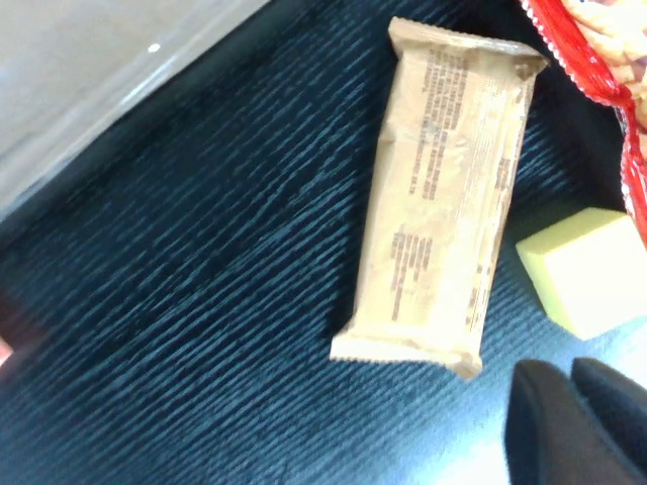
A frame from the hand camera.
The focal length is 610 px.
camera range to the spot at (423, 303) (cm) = 25
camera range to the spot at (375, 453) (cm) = 27
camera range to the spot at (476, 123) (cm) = 24
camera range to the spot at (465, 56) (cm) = 24
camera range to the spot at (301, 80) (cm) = 25
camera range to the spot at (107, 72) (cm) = 25
